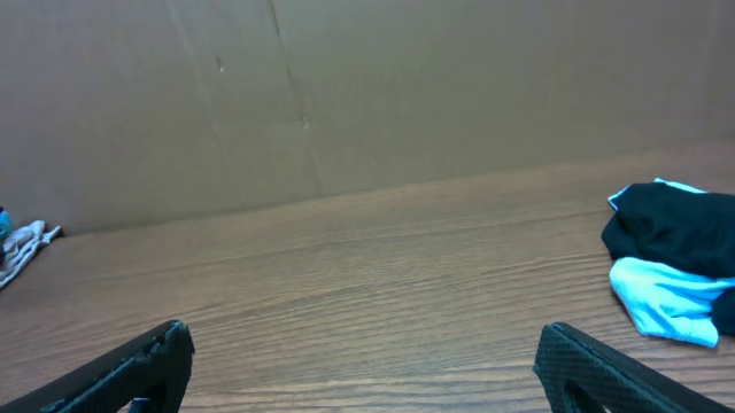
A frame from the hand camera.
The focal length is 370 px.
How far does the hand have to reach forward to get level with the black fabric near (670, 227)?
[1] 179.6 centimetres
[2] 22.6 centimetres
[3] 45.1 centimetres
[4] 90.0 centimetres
[2] 22.6 centimetres
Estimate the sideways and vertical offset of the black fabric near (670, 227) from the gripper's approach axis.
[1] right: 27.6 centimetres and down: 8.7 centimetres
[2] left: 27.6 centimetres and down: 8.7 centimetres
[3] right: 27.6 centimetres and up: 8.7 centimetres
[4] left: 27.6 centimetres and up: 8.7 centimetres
[1] right: 27.6 centimetres and down: 8.7 centimetres
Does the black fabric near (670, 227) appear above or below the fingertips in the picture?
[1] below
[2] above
[2] above
